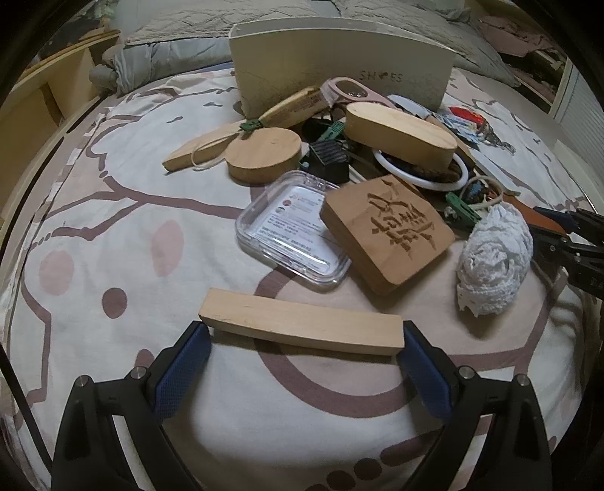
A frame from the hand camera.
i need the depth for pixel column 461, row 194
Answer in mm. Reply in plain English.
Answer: The distance between the lens and pixel column 461, row 194 is 139 mm.
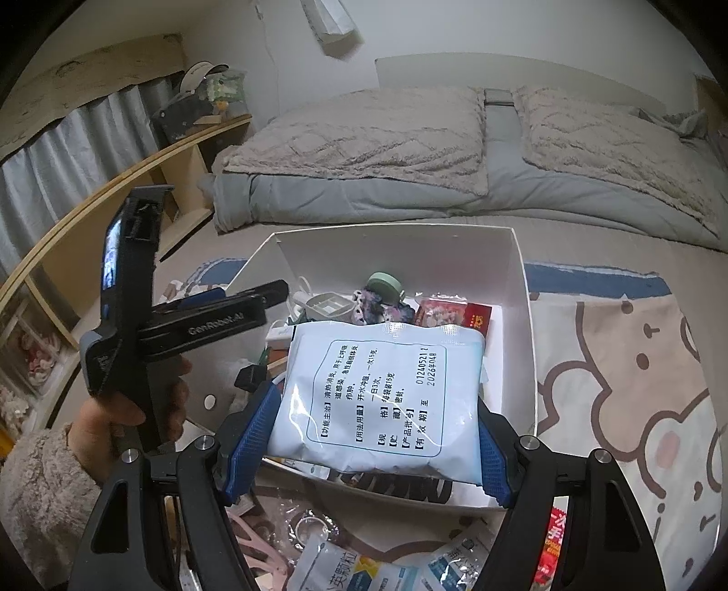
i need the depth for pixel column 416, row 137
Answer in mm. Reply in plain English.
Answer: The distance between the lens and pixel column 416, row 137 is 558 mm.
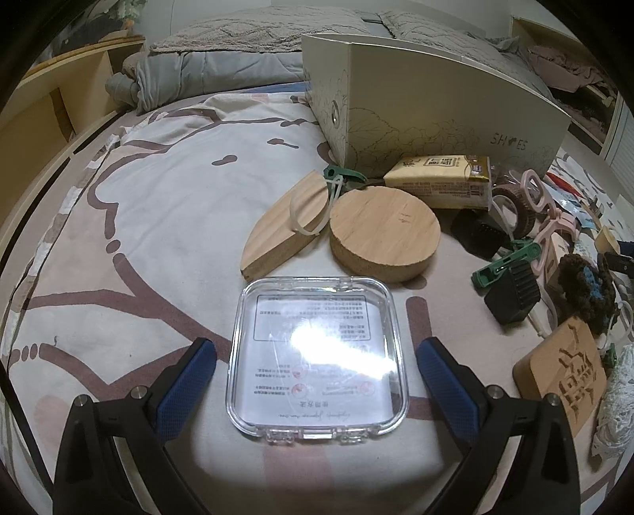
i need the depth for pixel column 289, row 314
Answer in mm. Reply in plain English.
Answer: The distance between the lens and pixel column 289, row 314 is 111 mm.
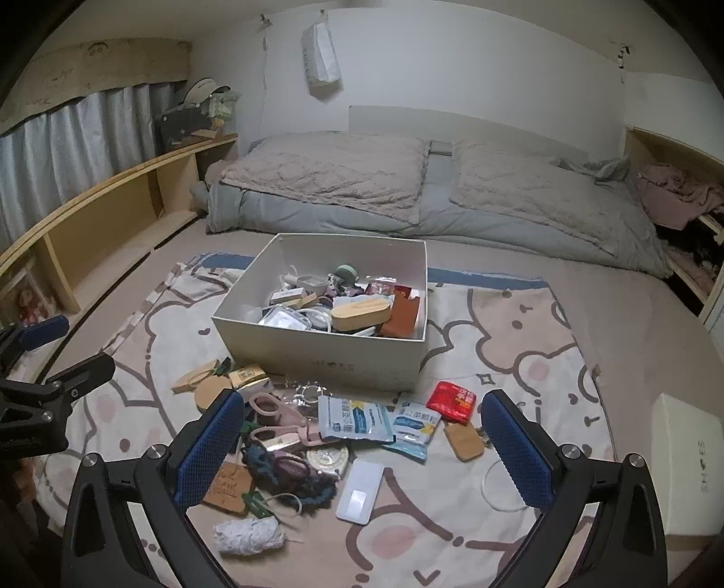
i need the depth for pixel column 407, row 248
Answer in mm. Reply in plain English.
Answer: The distance between the lens and pixel column 407, row 248 is 530 mm.
